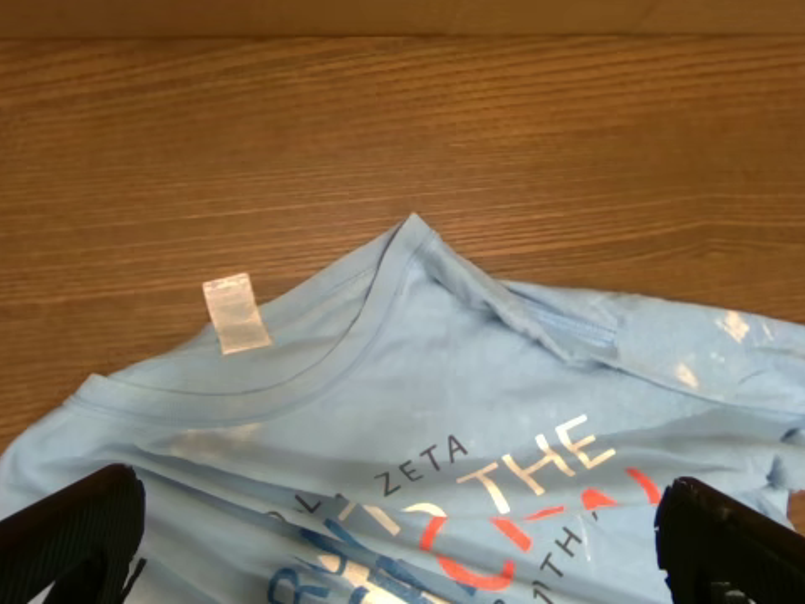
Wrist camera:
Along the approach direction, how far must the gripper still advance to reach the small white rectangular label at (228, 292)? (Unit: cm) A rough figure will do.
It's 22 cm.
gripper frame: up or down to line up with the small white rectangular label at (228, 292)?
You'd move down.
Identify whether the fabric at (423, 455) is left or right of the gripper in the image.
Easy: right.
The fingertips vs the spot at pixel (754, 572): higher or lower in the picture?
In the picture, the fingertips appear higher than the spot at pixel (754, 572).
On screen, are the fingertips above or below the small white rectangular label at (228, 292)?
The fingertips appear below the small white rectangular label at (228, 292) in the image.
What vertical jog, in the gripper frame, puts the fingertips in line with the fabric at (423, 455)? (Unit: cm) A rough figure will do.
Shift 15 cm down.
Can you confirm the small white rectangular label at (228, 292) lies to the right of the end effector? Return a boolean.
False
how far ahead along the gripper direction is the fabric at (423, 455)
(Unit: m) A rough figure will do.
0.18 m forward.
